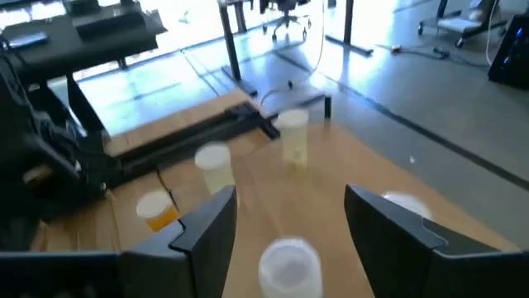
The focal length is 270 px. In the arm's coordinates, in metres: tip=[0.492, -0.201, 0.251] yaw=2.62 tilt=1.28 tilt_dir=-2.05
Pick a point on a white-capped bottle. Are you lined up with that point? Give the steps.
White-capped bottle: pixel (288, 265)
Going straight down, the gripper lands at: (300, 257)
Gap right in the image: about -0.007 m
Gap up in the image: about -0.003 m
Image right, in the arm's axes = (cos(yaw), sin(yaw)) = (cos(2.62), sin(2.62)) = (-0.867, 0.498)
Image up, in the arm's axes = (-sin(yaw), cos(yaw)) = (-0.498, -0.867)
Move = gap right * image right + gap up * image up = -0.007 * (-0.867, 0.498) + (-0.003) * (-0.498, -0.867) = (0.008, -0.001) m
Goal = tip + move = (0.492, -0.201) + (0.008, -0.001) = (0.500, -0.202) m
Length of the move = sqrt(0.008^2 + (-0.001)^2) = 0.008 m
Lined up (within 0.02 m)? 0.008 < 0.02, so yes
